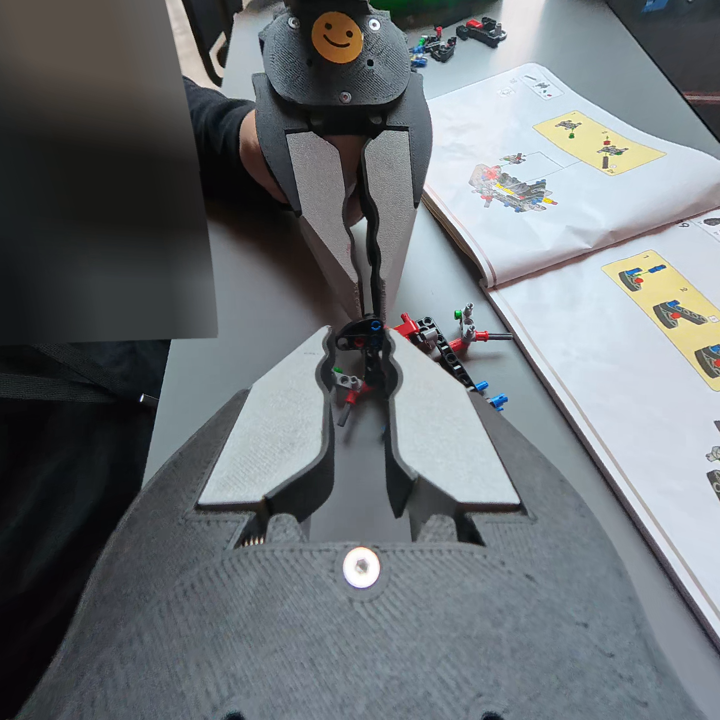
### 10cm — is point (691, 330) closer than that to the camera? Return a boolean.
false

